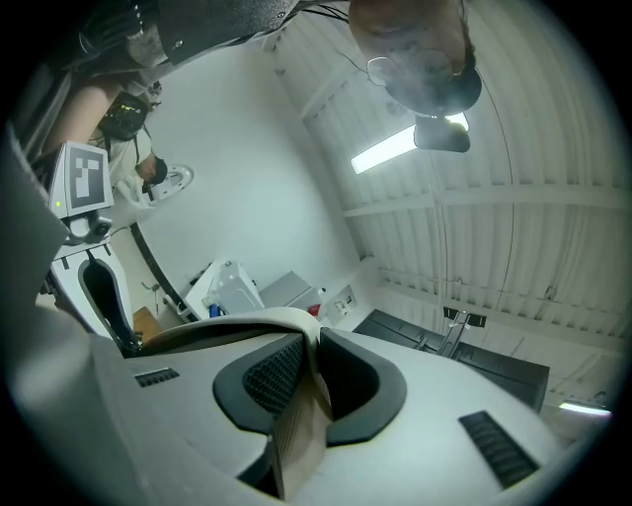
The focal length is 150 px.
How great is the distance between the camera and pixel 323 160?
2369mm

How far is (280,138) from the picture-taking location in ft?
6.50

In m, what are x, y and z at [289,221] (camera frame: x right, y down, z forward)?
(-0.392, -0.431, 2.166)

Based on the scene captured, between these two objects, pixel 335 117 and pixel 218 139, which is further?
pixel 335 117

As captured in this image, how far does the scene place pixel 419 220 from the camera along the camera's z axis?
177.7 centimetres

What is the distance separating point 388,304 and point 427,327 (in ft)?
3.36

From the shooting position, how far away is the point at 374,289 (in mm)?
2920

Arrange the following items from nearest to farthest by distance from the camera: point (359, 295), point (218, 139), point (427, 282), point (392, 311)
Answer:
point (218, 139), point (427, 282), point (359, 295), point (392, 311)

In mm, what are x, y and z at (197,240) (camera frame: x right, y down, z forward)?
(-1508, -131, 1609)

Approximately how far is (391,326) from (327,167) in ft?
8.25

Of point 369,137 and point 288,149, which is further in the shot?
point 288,149

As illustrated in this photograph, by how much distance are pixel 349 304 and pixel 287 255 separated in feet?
4.67

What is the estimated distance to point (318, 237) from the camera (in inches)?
94.88

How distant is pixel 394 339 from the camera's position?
827mm

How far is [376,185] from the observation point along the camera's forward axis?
2.01 metres

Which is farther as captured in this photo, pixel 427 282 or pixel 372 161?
pixel 427 282

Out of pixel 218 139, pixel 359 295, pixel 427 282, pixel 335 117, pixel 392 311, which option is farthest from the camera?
pixel 392 311

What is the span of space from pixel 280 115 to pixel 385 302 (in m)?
4.39

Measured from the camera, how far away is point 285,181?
2.09 meters

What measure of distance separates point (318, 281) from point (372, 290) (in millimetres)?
1240

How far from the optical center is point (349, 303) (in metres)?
2.58

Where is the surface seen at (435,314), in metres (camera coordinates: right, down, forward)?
(2.256, 1.205, 2.237)

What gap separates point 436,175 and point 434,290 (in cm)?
180.8
